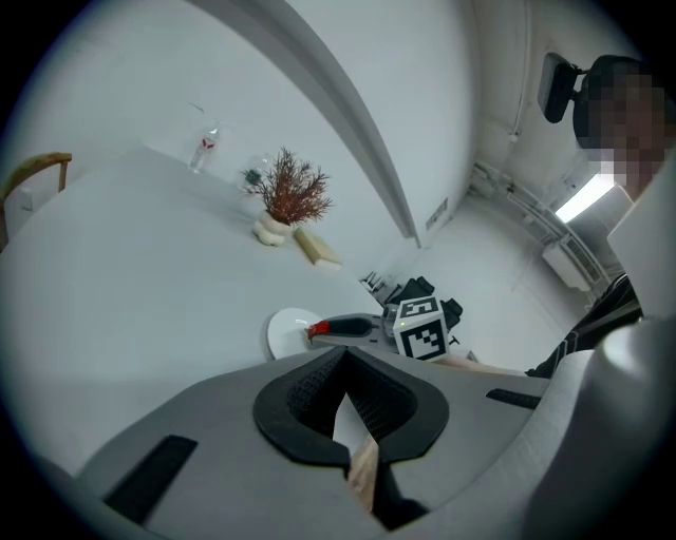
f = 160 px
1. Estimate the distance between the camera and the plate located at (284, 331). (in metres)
0.24 meters
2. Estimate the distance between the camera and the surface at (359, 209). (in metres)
1.37 meters
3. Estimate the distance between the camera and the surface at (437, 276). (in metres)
2.67 meters
